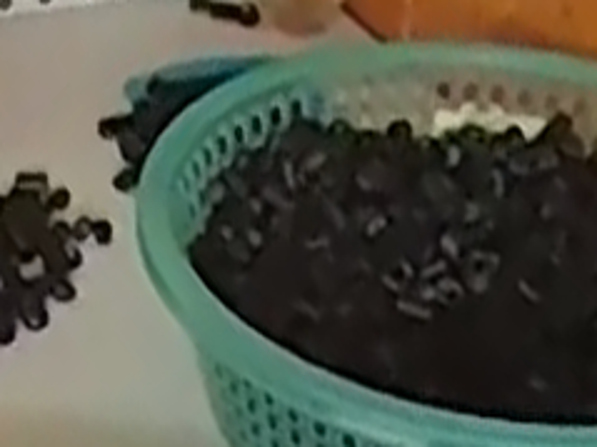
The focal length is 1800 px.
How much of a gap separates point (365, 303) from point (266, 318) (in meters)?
0.055

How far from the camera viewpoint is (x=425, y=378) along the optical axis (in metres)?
0.619

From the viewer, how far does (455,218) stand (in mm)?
649

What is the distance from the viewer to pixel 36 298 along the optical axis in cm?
69.0

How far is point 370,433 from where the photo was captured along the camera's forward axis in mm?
543

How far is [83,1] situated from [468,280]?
1.044 feet

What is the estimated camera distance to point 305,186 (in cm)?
65.5

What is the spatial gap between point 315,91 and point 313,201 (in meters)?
0.052

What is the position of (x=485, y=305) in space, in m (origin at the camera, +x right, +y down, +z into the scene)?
(0.064, 0.028, 0.635)

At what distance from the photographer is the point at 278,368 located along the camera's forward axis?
54.6 centimetres

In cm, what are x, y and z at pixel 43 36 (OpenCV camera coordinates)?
(-12.2, -9.0, 85.5)

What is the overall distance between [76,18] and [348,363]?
32.6cm

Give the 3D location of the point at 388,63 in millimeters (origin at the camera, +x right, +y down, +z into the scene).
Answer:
(34, -61, 699)

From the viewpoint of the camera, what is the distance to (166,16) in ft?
2.925

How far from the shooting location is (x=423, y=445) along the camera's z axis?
0.540 metres

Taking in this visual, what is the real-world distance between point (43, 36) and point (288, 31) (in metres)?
0.129

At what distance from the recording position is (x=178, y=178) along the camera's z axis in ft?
2.083
